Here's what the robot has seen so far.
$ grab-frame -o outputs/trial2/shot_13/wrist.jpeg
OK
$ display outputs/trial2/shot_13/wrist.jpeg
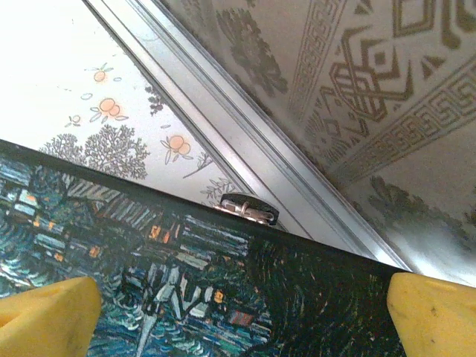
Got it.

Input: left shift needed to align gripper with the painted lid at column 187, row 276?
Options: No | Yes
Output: Yes
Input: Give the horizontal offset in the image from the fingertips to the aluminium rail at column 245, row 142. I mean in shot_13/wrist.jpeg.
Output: 4 millimeters to the right
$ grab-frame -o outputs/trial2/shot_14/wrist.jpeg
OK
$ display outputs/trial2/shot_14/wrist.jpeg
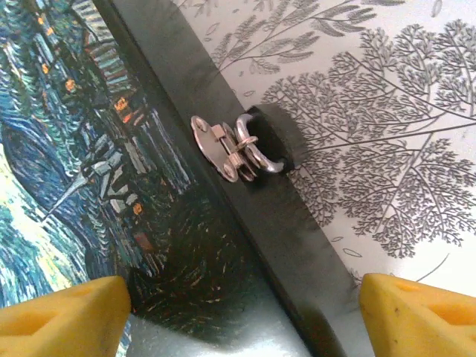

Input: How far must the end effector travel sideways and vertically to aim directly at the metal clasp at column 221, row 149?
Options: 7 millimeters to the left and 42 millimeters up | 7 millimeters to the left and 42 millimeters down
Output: 7 millimeters to the left and 42 millimeters up
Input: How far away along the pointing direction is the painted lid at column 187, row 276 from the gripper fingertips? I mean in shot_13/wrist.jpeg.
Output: 6 millimeters
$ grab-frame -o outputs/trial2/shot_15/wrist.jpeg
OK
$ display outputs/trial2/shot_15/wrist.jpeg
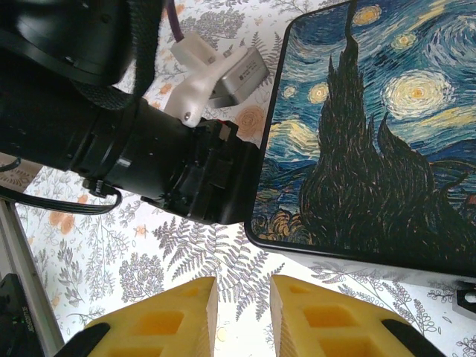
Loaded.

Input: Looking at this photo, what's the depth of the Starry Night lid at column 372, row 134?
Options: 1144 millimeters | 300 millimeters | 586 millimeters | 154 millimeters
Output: 154 millimeters
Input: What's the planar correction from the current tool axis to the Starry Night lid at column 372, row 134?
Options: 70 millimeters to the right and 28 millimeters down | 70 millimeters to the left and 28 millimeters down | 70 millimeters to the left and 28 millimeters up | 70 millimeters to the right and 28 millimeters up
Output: 70 millimeters to the right and 28 millimeters up
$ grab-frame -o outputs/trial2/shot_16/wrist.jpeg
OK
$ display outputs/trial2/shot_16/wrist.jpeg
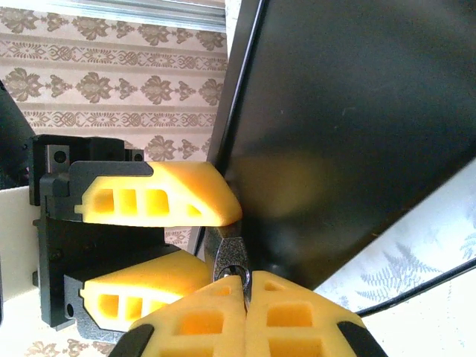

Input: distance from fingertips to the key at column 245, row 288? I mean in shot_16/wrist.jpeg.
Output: 13 millimeters
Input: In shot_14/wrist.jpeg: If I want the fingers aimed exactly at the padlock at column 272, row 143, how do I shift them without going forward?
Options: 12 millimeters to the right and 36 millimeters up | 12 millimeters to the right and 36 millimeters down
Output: 12 millimeters to the right and 36 millimeters up
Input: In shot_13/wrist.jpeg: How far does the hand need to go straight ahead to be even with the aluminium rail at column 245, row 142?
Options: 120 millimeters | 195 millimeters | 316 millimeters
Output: 120 millimeters
